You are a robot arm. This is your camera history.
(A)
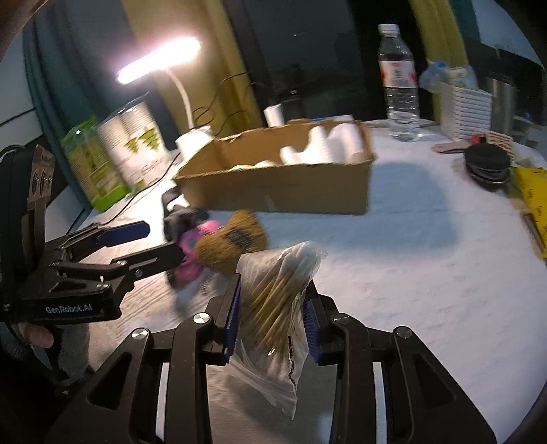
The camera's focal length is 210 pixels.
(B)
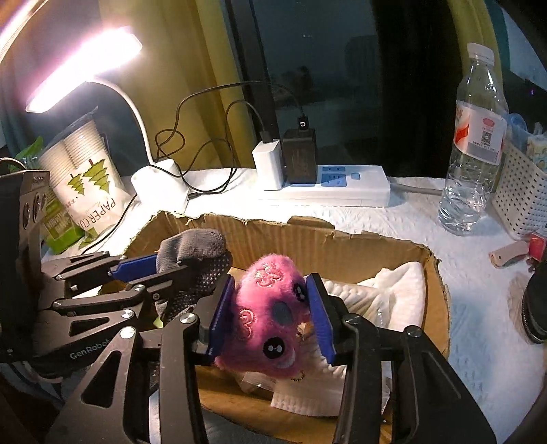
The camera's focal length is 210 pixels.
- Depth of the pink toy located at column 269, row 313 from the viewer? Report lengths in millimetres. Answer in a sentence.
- It's roughly 97 millimeters from the lens.
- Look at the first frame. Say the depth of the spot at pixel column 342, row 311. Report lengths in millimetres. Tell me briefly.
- Around 148 millimeters.
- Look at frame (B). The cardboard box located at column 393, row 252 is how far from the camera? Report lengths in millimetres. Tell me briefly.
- Depth: 131 millimeters.
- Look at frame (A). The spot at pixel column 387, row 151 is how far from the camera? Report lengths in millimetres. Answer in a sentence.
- The camera is 301 millimeters from the spot at pixel column 387, row 151.
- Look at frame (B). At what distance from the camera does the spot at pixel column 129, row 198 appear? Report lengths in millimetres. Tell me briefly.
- Close to 356 millimeters.
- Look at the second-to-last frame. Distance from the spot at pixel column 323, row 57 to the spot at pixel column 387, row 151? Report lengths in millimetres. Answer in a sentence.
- The distance is about 611 millimeters.
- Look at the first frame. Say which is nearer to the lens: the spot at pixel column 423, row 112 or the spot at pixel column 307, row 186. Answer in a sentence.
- The nearer one is the spot at pixel column 307, row 186.
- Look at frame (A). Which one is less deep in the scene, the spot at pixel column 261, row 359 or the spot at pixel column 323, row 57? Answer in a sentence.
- The nearer one is the spot at pixel column 261, row 359.
